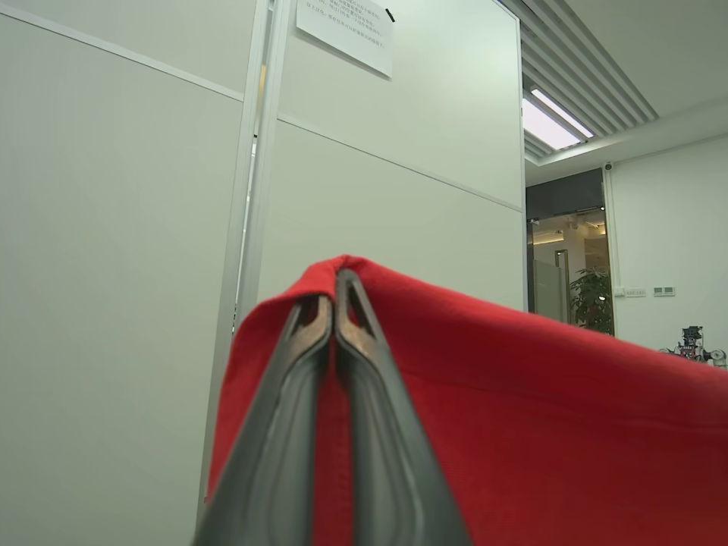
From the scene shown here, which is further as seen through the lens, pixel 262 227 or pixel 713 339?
pixel 713 339

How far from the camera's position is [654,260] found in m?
2.85

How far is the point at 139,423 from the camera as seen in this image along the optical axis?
1.725 ft

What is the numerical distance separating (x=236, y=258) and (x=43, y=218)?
0.928 ft

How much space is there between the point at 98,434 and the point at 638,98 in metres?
3.07

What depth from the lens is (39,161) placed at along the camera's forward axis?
422mm

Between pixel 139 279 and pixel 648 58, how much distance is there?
2.75 metres

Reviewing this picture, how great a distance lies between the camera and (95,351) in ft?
1.57

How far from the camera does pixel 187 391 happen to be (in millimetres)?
578

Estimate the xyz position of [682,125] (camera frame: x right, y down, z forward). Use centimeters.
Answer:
(205.9, -95.9, 254.1)

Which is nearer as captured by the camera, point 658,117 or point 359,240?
point 359,240

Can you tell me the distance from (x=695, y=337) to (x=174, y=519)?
10.621 feet

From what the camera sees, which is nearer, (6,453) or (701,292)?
(6,453)

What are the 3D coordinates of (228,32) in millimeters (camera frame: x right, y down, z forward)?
(-236, -423, 612)

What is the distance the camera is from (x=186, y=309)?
572 millimetres

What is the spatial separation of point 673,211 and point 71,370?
346.0 centimetres

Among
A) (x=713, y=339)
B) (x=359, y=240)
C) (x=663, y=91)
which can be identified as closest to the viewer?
(x=359, y=240)

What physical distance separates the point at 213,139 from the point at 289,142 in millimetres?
153

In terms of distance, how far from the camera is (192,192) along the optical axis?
1.891 feet

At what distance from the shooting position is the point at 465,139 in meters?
1.09

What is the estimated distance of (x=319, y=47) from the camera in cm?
75.6

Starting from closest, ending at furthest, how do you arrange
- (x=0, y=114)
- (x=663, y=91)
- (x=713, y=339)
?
(x=0, y=114)
(x=663, y=91)
(x=713, y=339)

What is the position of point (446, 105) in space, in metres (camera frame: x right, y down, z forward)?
(0.222, -0.457, 1.032)
